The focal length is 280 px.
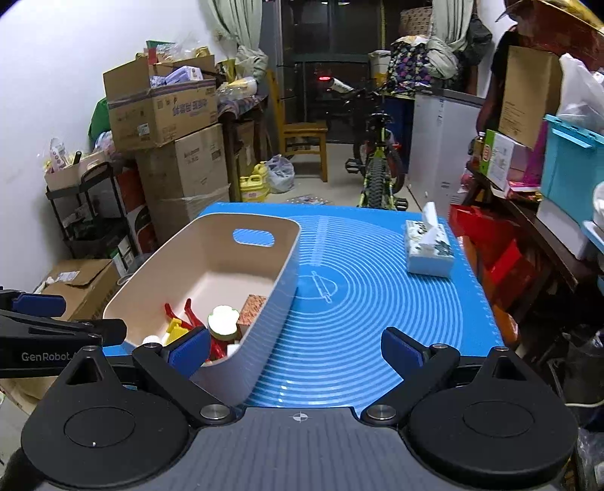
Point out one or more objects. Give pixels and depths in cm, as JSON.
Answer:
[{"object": "tissue pack", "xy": [429, 251], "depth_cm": 49.7}]

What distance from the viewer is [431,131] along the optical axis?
1.465 meters

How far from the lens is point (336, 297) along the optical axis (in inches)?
19.18

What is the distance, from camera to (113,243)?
3.502 feet

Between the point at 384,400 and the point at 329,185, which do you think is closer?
the point at 384,400

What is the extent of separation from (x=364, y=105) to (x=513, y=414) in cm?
174.2

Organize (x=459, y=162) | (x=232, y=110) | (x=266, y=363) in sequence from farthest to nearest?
(x=459, y=162)
(x=232, y=110)
(x=266, y=363)

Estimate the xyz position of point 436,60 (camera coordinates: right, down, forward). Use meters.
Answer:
(0.920, -1.395, 1.393)

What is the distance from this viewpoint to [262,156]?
81.09 inches

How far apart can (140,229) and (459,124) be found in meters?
1.754

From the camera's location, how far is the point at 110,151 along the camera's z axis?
98.8 centimetres

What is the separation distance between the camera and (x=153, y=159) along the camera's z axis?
3.351 feet

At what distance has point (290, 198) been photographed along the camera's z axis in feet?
5.976

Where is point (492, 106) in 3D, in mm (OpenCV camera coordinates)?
(894, -743, 945)

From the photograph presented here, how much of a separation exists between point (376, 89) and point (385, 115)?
58.8cm

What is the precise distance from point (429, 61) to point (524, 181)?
1297mm

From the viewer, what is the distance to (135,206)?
1.147 metres

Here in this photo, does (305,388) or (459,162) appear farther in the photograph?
(459,162)
